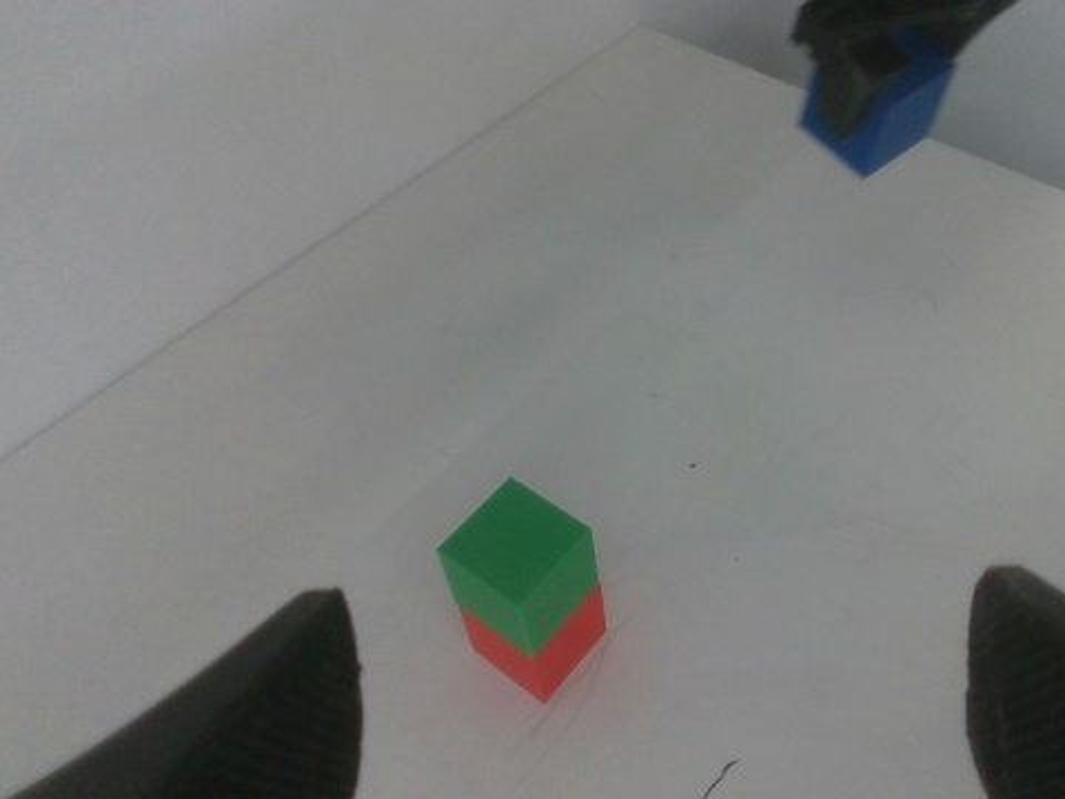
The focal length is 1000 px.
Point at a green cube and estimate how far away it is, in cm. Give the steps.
Position in the image: (518, 553)
Opposite edges: (469, 519), (573, 609)
Size in pixels = √((573 − 469)² + (609 − 519)²) = 138 px
Real size ≈ 6.4 cm
Distance = focal length × real size ÷ size in pixels = 1000 × 6.4 ÷ 138 = 46.4 cm
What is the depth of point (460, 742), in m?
0.51
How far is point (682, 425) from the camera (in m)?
0.64
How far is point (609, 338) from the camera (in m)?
0.70
